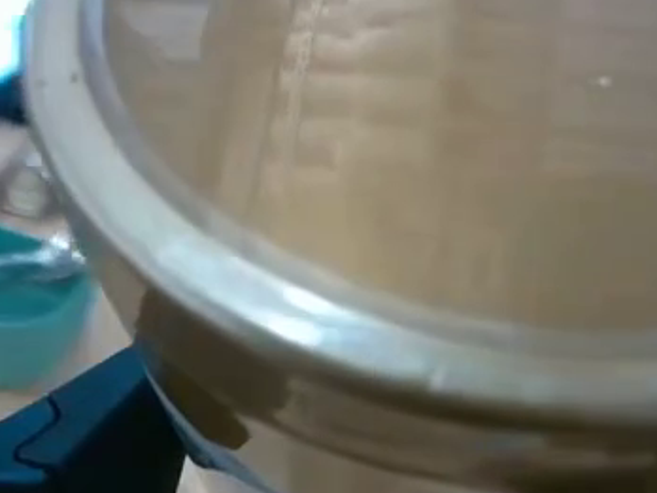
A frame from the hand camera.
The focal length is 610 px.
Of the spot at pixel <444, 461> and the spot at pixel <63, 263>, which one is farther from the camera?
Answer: The spot at pixel <63, 263> is deeper.
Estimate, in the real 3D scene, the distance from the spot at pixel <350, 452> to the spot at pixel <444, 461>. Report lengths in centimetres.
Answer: Around 0.6 centimeters, point to point.
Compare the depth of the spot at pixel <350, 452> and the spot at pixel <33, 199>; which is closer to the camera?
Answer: The spot at pixel <350, 452> is in front.
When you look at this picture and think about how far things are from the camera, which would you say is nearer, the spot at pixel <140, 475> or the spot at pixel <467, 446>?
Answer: Pretty sure it's the spot at pixel <467, 446>.
